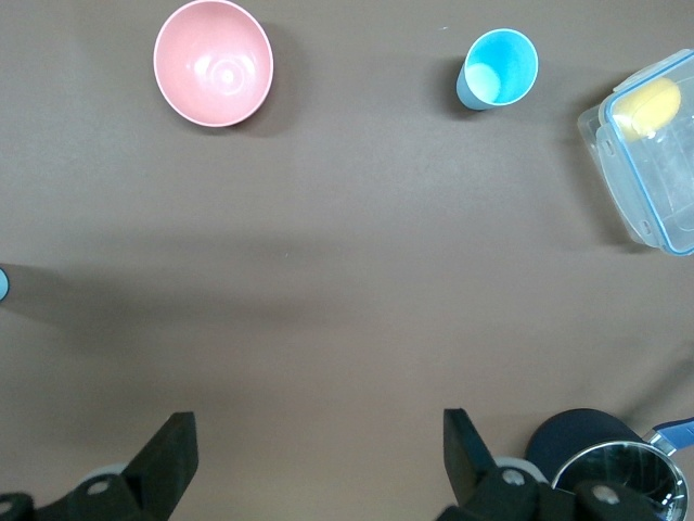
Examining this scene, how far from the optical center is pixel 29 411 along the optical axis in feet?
1.953

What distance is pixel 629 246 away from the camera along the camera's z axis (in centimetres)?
54.1

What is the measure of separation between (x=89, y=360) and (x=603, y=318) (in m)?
0.706

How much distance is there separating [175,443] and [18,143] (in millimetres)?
582

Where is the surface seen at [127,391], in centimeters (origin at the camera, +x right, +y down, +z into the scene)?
(-31.3, 18.2, 58.7)

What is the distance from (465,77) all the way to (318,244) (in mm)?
261

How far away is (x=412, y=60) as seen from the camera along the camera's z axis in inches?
19.96

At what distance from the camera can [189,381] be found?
0.583 m

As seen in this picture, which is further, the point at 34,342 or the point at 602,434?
the point at 34,342

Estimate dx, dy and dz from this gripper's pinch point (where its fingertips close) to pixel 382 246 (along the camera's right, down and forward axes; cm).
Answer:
(5.3, -8.0, 38.2)

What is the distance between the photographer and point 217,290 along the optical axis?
0.559 metres

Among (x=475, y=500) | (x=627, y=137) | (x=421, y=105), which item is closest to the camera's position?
(x=475, y=500)

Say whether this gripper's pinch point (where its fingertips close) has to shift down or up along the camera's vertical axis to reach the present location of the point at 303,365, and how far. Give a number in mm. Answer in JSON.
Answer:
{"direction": "down", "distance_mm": 81}

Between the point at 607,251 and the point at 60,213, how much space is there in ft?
2.354

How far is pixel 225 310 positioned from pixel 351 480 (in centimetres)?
30.6

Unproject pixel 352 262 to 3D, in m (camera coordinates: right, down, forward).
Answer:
(0.004, 0.000, 0.550)

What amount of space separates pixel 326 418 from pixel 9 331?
456 millimetres

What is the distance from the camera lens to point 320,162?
20.82 inches

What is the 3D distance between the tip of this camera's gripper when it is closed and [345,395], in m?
0.437

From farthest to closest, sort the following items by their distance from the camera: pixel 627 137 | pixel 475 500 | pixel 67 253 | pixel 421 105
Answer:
pixel 67 253 > pixel 421 105 > pixel 627 137 > pixel 475 500

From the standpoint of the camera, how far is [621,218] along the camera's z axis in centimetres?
53.4

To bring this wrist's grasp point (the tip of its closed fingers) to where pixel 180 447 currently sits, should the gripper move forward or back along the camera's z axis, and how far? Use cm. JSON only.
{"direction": "back", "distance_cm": 2.9}

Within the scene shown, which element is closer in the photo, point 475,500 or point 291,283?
point 475,500

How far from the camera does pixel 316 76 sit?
0.512m

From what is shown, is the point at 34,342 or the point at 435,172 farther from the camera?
the point at 34,342

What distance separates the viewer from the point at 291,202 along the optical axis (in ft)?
1.765

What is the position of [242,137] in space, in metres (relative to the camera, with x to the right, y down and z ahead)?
(-0.135, -0.157, 0.525)
